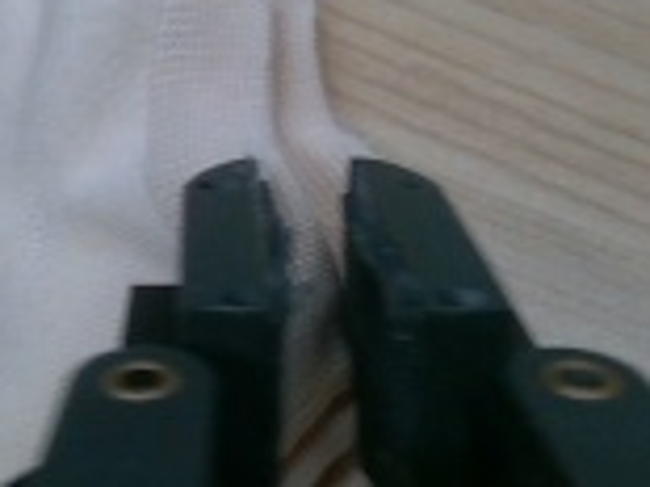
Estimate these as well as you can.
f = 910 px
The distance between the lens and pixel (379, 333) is 8.0 cm.
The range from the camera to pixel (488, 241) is 12.5 cm.
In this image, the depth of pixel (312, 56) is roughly 13.5 cm.
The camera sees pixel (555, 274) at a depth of 12.1 cm.
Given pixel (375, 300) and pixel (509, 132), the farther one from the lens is pixel (509, 132).
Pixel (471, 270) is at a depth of 8.0 cm.
